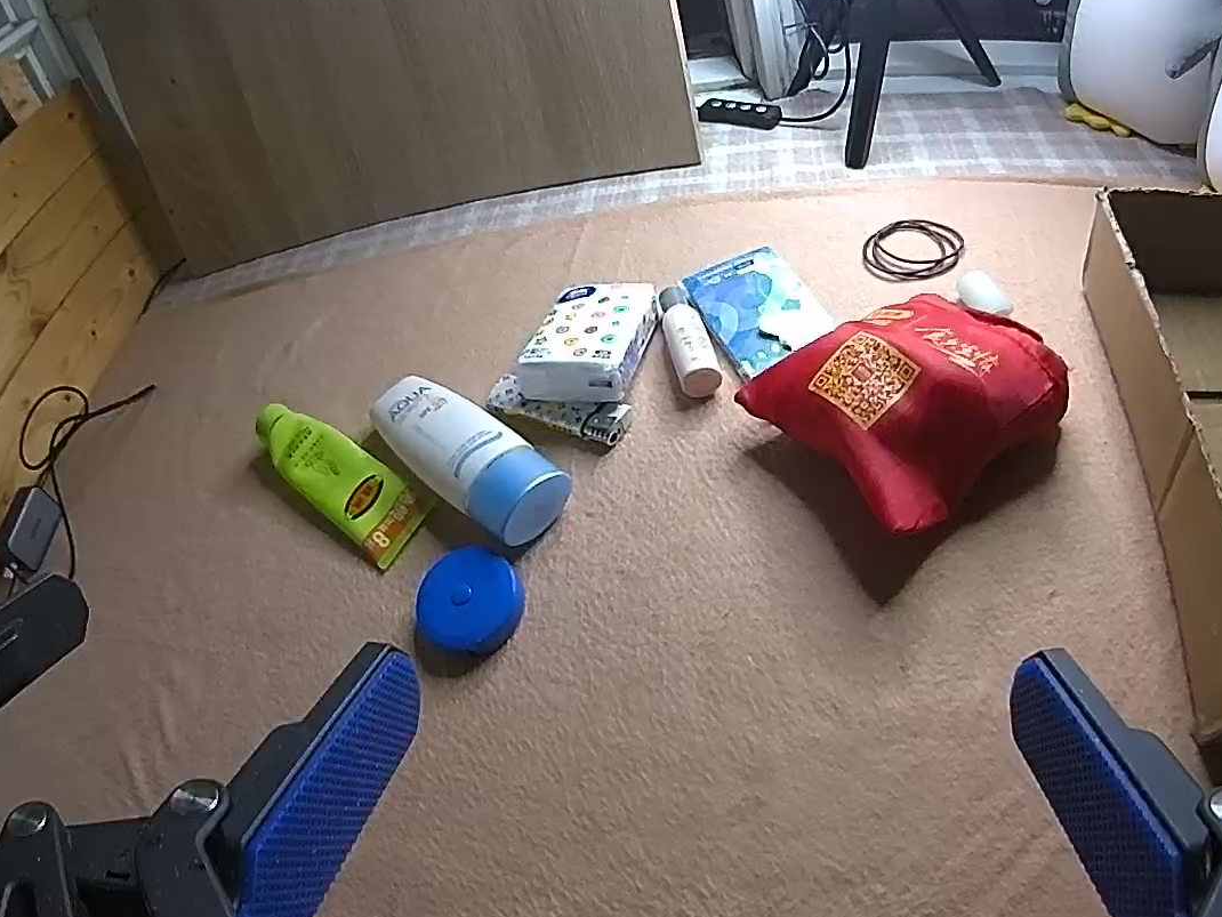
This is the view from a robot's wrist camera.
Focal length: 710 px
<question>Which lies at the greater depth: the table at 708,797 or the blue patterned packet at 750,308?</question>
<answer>blue patterned packet</answer>
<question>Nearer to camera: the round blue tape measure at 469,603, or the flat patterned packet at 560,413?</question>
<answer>round blue tape measure</answer>
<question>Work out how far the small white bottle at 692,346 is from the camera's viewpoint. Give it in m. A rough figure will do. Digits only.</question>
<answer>0.34</answer>
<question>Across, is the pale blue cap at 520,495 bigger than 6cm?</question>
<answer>No.</answer>
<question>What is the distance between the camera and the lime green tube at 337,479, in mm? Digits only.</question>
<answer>346</answer>
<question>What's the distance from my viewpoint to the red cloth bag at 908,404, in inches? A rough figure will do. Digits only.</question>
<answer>11</answer>
